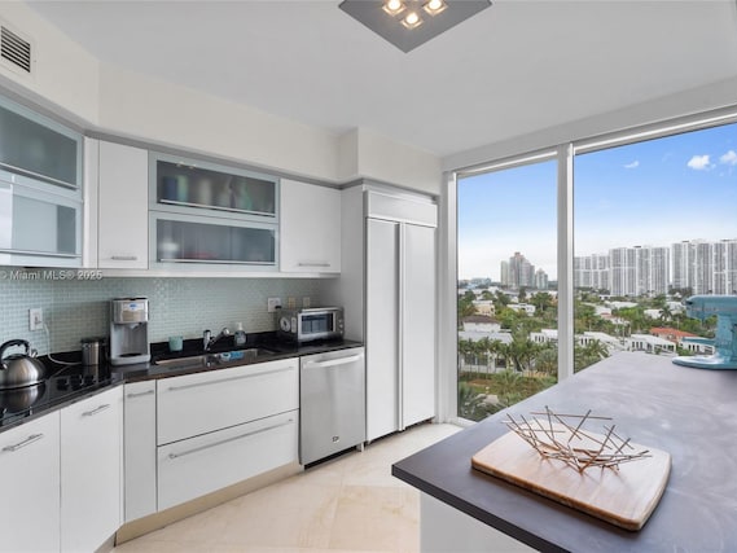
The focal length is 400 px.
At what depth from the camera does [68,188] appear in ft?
6.27

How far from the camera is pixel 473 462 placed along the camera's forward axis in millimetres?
1002

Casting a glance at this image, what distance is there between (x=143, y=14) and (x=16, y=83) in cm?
59

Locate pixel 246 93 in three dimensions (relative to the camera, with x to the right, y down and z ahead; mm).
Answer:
(-744, -1110, 2424)

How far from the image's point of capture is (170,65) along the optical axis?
2.09 m

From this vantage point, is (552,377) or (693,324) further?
(552,377)

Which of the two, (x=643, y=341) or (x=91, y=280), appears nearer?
(x=91, y=280)

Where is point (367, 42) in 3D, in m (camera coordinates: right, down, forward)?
(-0.01, -1.12, 1.94)

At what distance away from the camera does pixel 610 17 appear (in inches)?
71.5

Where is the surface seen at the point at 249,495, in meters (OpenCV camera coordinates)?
(-0.74, 1.35, 2.47)

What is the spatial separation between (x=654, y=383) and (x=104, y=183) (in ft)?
9.05

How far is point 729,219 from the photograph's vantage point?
2.43 m

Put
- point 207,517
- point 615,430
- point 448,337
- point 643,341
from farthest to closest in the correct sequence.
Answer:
point 448,337
point 643,341
point 207,517
point 615,430

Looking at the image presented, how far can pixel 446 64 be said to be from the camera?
2.15m

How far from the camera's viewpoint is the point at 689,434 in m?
1.20

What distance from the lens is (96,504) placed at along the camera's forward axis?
1801 millimetres

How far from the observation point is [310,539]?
2098mm

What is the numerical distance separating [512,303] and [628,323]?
811mm

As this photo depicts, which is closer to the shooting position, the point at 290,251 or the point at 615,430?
the point at 615,430

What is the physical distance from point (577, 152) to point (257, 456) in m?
3.02

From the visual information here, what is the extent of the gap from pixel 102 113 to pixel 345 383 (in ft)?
7.27

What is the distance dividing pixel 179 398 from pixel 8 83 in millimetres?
1609

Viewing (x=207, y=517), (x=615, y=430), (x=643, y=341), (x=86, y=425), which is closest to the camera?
(x=615, y=430)
